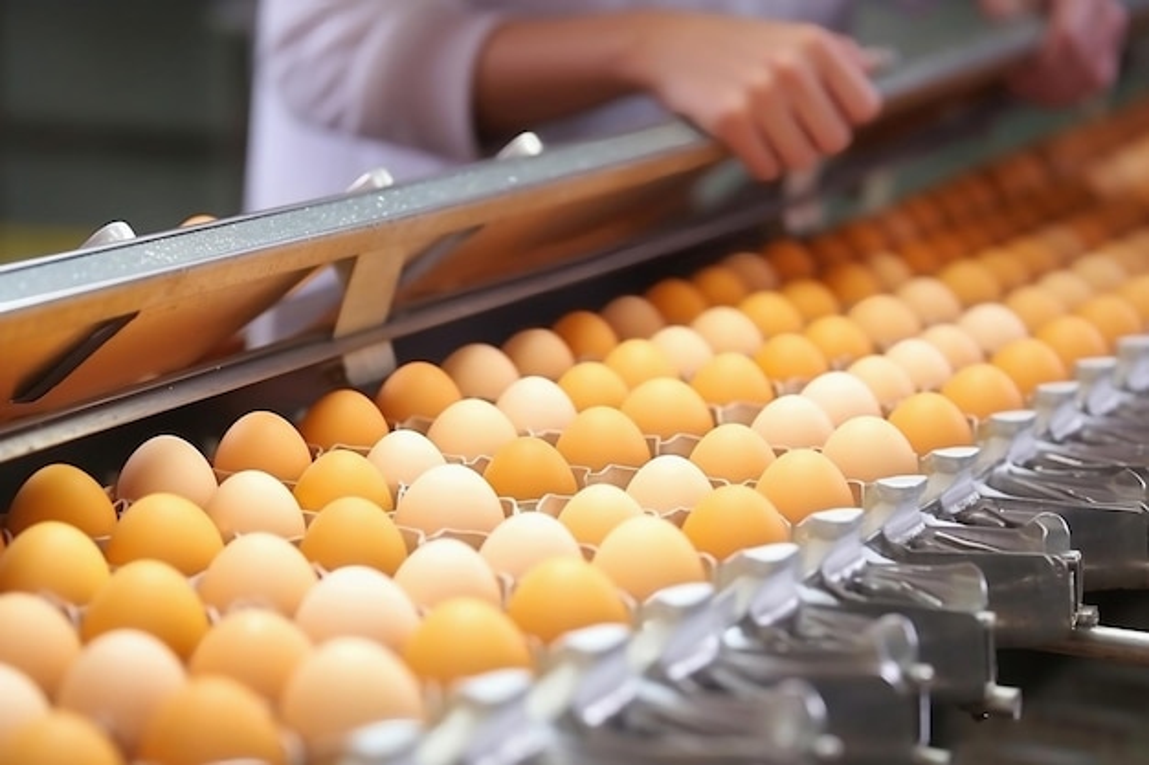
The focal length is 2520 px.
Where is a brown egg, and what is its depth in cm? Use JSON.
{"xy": [448, 501], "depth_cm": 103.8}
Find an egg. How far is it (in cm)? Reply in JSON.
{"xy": [347, 692], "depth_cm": 84.8}
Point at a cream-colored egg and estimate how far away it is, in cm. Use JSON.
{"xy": [358, 608], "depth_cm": 91.6}
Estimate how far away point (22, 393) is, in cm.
104.6
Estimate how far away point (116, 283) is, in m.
0.982
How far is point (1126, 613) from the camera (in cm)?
115.0
